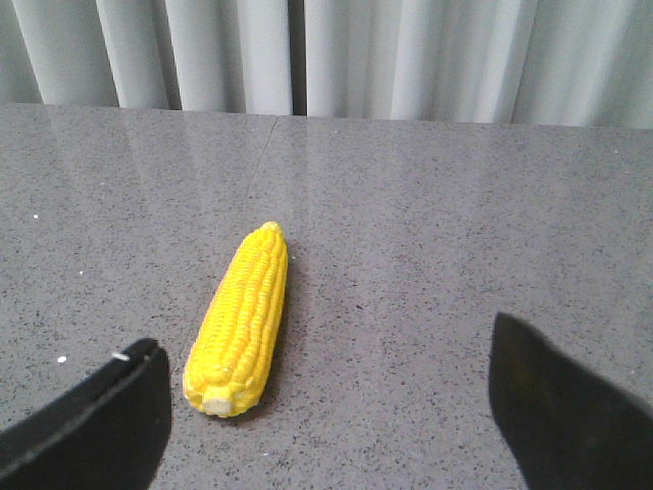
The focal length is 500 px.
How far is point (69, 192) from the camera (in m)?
0.523
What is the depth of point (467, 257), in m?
0.439
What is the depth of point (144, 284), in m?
0.410
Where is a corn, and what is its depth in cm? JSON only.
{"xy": [230, 359], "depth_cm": 29.0}
